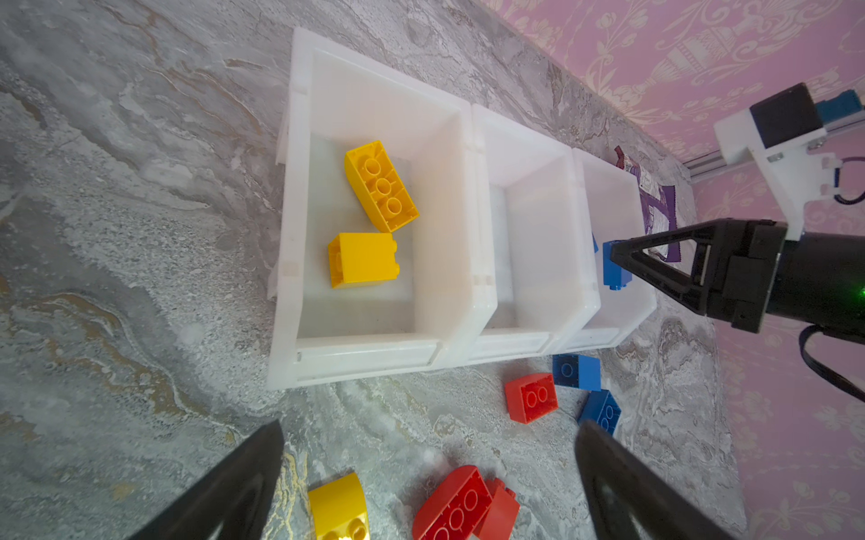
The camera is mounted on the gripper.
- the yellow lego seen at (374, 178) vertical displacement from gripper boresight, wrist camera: 38 millimetres up
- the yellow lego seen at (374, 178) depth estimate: 236 millimetres
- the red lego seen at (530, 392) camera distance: 284 millimetres
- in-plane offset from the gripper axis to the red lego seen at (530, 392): 97 millimetres right / 140 millimetres down
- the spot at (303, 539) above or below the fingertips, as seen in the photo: below
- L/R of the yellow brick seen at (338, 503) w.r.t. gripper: left
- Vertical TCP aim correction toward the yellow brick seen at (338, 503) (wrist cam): down
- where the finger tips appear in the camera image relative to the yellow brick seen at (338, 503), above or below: above
